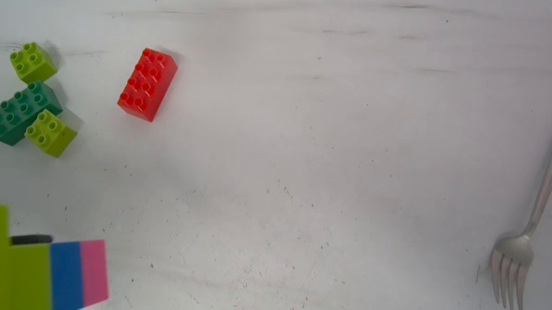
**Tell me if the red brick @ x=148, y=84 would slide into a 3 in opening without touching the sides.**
yes

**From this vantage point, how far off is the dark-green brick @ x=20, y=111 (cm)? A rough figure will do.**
Depth: 31 cm.

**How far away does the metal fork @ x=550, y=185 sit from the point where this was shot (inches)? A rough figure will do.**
10 in, roughly.

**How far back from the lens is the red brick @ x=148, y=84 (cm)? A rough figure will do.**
Maybe 31 cm.

